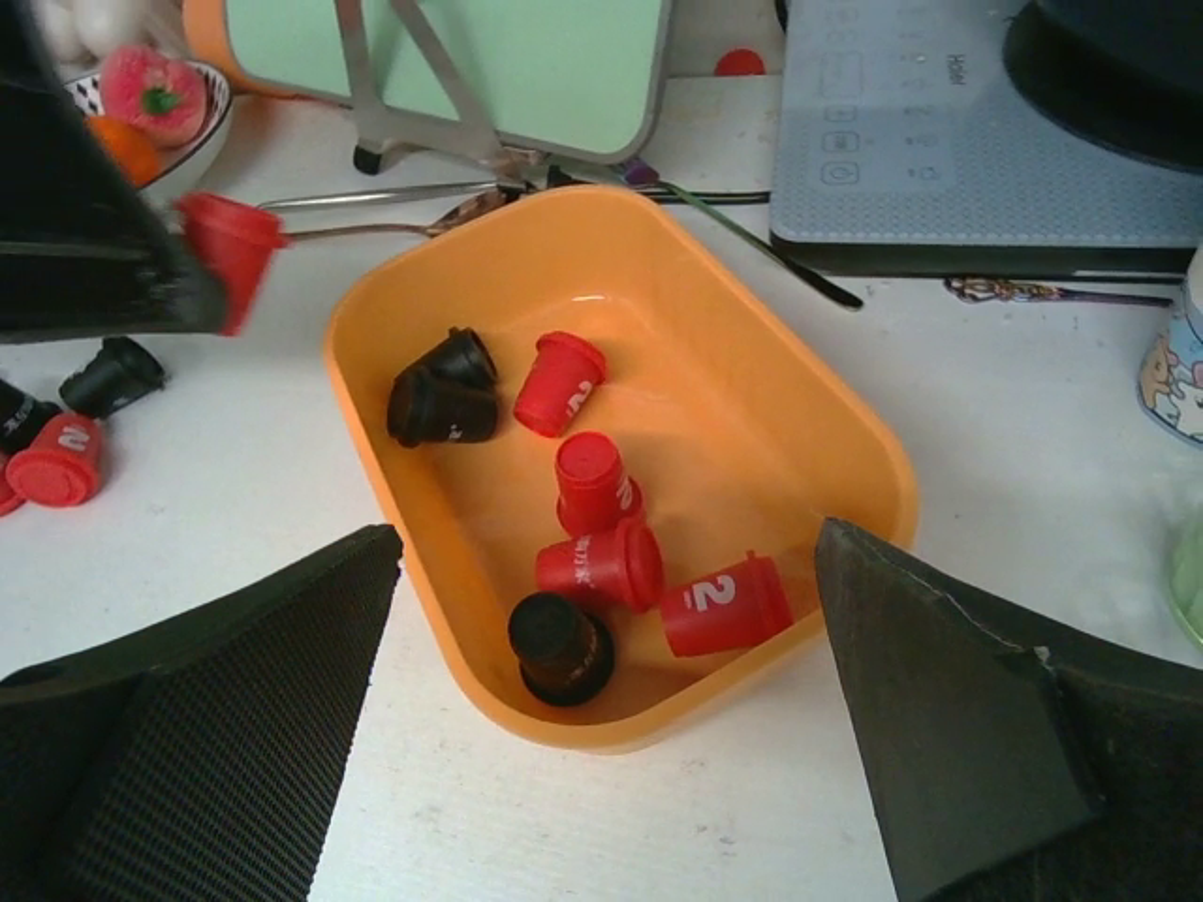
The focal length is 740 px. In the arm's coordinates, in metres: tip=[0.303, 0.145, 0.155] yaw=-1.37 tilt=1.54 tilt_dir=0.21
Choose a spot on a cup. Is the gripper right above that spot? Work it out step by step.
Cup: pixel (734, 609)
Where the gripper would land: (662, 752)
Error right in the picture ≈ 0.031 m
Error up in the picture ≈ 0.039 m
Picture right, in the arm's axes = (cos(yaw), sin(yaw)) = (cos(-1.37), sin(-1.37)) = (0.199, -0.980)
Picture up, in the arm's axes = (-sin(yaw), cos(yaw)) = (0.980, 0.199)
Move = error right × picture right + error up × picture up = 0.031 × (0.199, -0.980) + 0.039 × (0.980, 0.199) = (0.044, -0.023) m
Goal = tip + move = (0.303, 0.145) + (0.044, -0.023) = (0.347, 0.122) m
Distance to move = √(0.044² + (-0.023)²) = 0.050 m
Lined up (within 0.02 m)? 0.050 ≥ 0.02, so no
